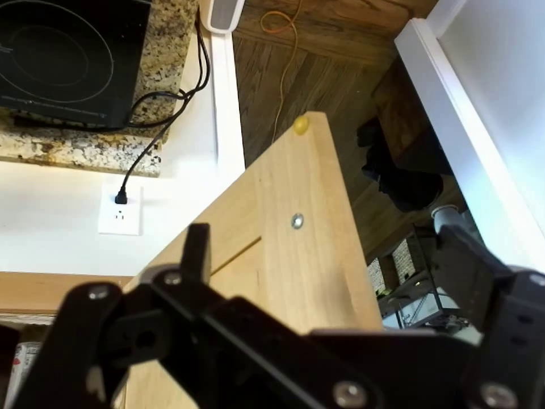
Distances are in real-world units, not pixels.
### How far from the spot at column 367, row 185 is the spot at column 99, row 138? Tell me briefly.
approx 242.0 cm

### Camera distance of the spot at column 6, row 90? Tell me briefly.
About 73.7 cm from the camera.

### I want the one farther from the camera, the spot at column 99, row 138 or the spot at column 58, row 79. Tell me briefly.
That would be the spot at column 99, row 138.

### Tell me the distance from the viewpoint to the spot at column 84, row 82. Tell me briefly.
Roughly 74.8 cm.

